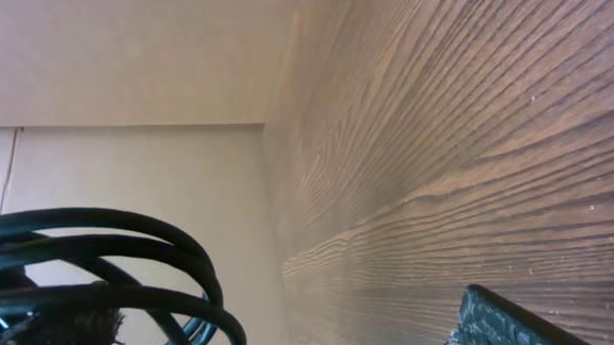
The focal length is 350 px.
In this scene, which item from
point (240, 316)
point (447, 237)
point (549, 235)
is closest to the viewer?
point (549, 235)

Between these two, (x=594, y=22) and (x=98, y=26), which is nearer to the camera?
(x=594, y=22)

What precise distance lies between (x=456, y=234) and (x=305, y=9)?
410 mm

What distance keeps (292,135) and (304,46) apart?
6.91 inches

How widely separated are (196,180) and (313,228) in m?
0.484

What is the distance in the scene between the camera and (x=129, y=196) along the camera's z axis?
0.886 metres

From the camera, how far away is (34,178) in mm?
853

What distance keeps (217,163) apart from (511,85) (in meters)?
0.855

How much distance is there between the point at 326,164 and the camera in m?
0.482

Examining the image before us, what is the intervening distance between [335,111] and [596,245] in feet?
1.030

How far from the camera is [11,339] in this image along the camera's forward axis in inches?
2.33

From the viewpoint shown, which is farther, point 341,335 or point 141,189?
point 141,189

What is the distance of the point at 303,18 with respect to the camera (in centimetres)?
52.8

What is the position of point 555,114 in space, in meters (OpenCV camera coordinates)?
(0.115, -0.027, 0.163)

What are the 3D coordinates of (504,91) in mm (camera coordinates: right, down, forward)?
(106, -44, 190)

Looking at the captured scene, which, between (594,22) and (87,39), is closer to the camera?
(594,22)

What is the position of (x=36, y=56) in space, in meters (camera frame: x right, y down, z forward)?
(-0.481, -0.206, 0.591)

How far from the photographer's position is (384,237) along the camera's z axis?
0.336 meters

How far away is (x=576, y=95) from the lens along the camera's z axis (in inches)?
6.07

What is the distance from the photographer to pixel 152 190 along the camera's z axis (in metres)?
0.902

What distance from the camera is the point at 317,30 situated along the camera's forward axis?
0.468 m

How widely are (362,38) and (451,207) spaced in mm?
191

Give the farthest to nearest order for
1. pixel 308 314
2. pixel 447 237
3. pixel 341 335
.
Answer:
pixel 308 314 > pixel 341 335 > pixel 447 237
